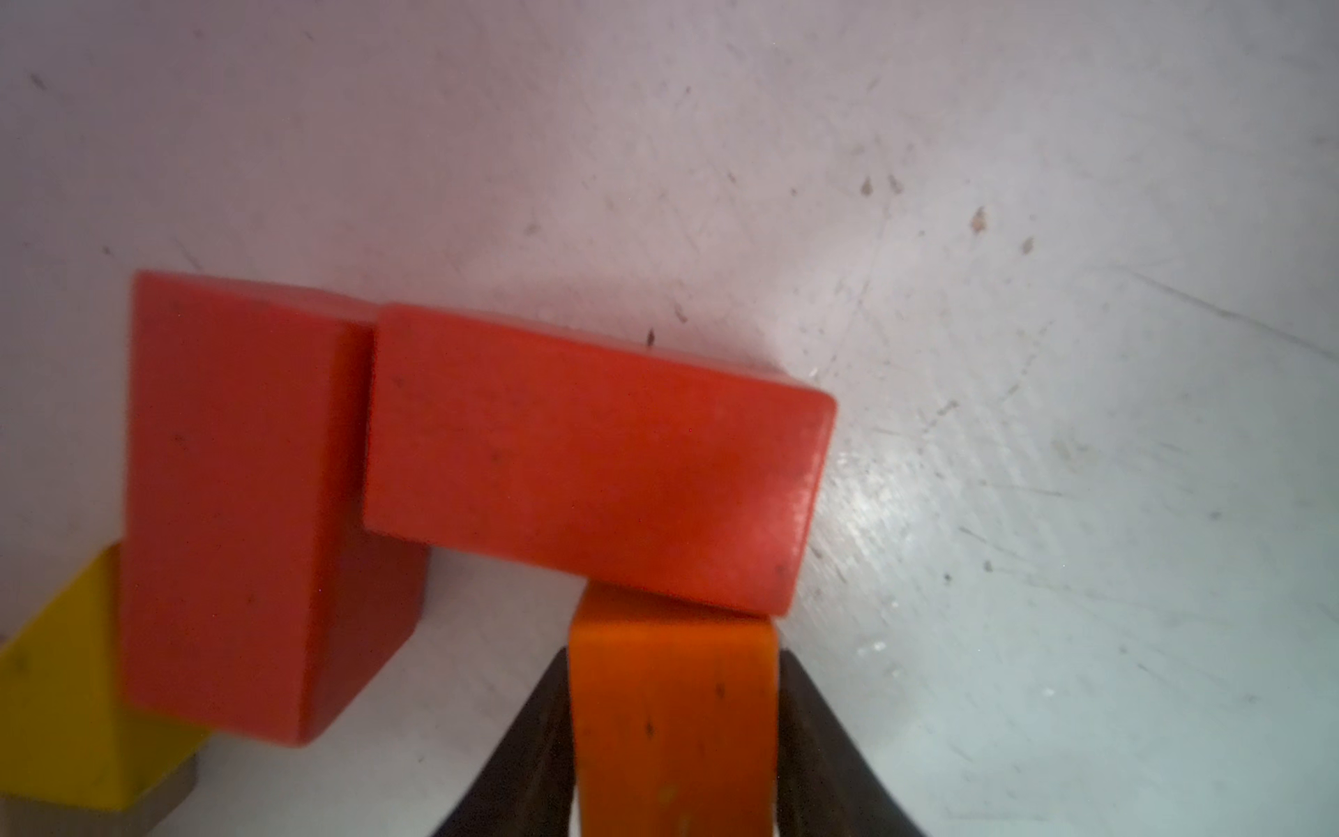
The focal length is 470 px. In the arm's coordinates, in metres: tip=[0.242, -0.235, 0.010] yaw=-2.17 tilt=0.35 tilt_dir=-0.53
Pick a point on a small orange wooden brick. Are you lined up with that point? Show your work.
Small orange wooden brick: at (674, 723)
Where the gripper would land: (671, 676)
Error right in the image ≈ 0.001 m
Error up in the image ≈ 0.013 m, ignoring height (the point only appears below the landing spot because of the viewpoint)
Image right, in the arm's axes = (cos(yaw), sin(yaw)) = (cos(-2.17), sin(-2.17)) = (-0.564, -0.826)
Image up, in the arm's axes = (-sin(yaw), cos(yaw)) = (0.826, -0.564)
Move = error right · image right + error up · image up = 0.001 · (-0.564, -0.826) + 0.013 · (0.826, -0.564) = (0.010, -0.008) m
Goal = tip + move = (0.242, -0.235) + (0.010, -0.008) = (0.252, -0.243) m
Length of the move = √(0.010² + (-0.008)²) = 0.013 m
Lined up (within 0.02 m)? 0.013 < 0.02, so yes
